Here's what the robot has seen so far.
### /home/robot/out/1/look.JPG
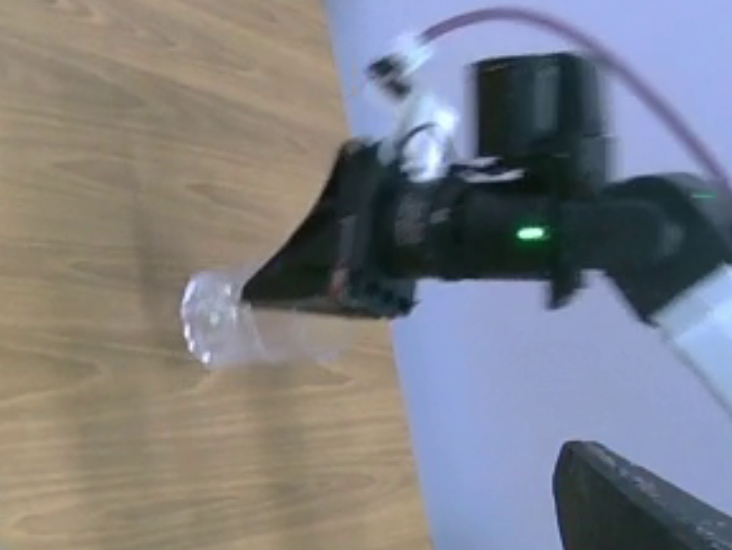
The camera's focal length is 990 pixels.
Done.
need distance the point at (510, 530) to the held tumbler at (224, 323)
About 41.9 cm

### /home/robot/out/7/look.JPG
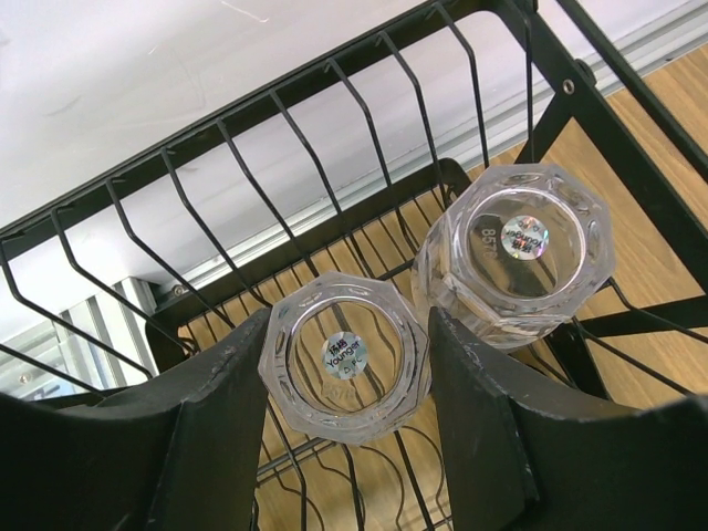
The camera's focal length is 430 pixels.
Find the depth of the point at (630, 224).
About 38.3 cm

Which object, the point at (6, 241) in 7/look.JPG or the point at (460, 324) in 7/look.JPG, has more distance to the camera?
The point at (6, 241) in 7/look.JPG

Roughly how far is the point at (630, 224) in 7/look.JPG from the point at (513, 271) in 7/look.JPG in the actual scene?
About 32.9 cm

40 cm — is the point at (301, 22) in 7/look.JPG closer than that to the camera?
Yes

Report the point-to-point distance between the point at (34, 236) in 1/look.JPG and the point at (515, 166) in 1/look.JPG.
About 31.2 cm

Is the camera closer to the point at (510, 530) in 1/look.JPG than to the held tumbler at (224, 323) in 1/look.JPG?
No

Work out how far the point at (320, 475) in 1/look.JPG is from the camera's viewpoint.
About 81.7 cm

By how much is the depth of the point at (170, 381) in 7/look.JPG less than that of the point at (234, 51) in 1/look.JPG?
81.4 cm

